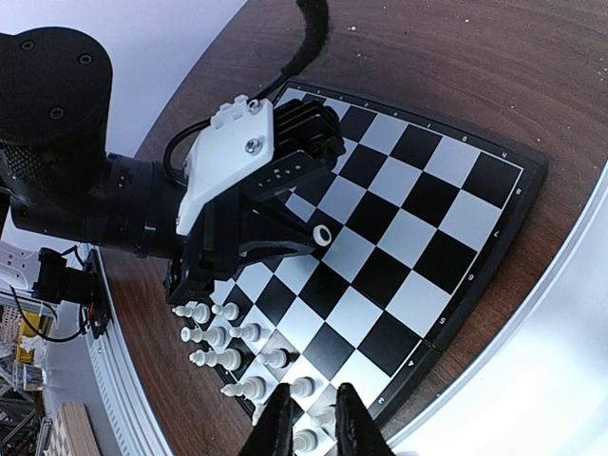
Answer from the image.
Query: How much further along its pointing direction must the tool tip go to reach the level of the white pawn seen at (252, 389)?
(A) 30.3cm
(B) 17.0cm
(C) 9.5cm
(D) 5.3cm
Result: (C) 9.5cm
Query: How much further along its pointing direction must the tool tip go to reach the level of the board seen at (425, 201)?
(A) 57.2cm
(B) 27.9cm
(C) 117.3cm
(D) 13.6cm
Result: (D) 13.6cm
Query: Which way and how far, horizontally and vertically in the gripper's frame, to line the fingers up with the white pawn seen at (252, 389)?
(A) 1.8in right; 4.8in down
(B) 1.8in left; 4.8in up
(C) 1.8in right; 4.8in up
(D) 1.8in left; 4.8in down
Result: (D) 1.8in left; 4.8in down
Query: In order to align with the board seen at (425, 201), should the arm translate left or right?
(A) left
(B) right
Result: (B) right
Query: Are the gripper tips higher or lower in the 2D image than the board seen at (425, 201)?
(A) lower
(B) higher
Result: (A) lower
